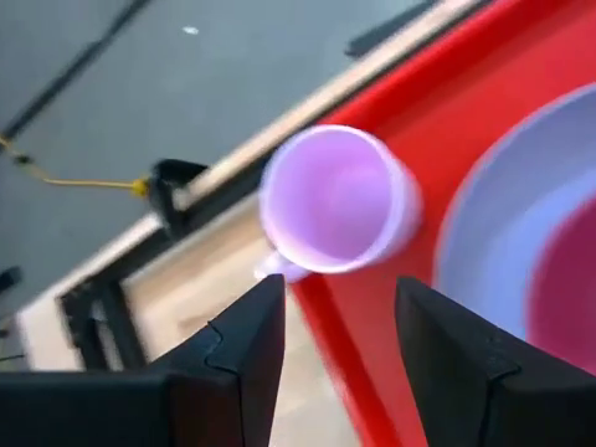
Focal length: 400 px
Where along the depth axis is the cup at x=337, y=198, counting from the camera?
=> 0.31 metres
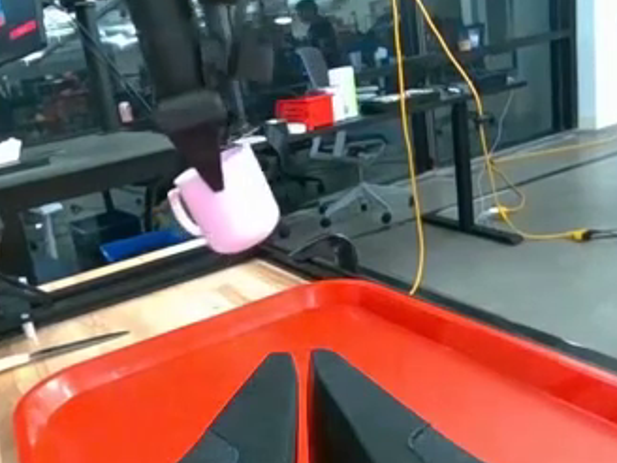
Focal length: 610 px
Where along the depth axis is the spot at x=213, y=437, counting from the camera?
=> 0.07 metres
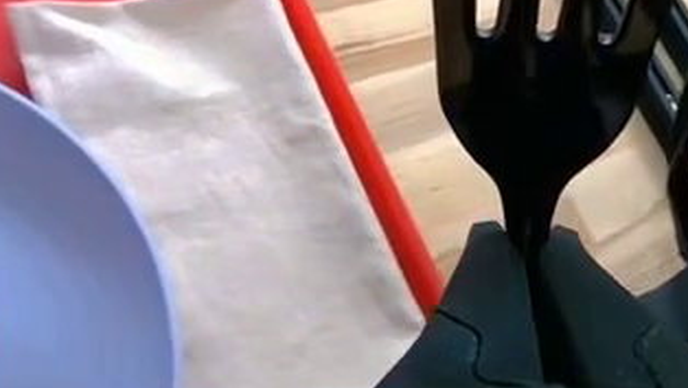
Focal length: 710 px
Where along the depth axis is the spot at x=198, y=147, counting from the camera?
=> 0.34 metres
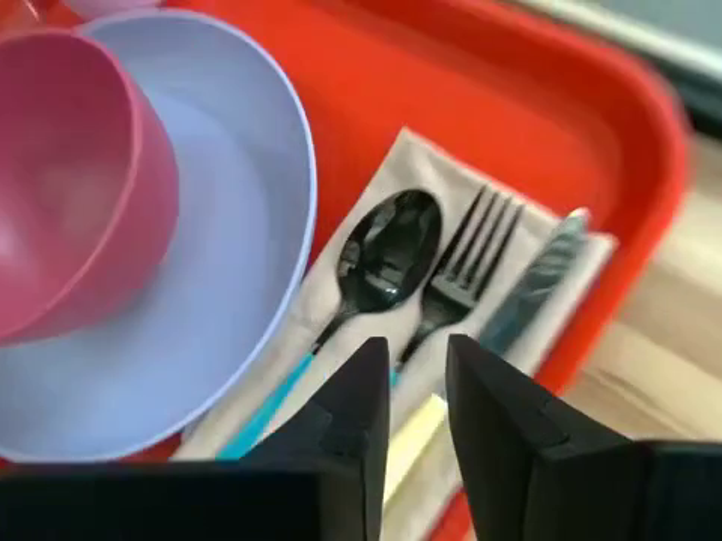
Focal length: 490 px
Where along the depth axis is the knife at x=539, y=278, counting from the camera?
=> 0.21 metres
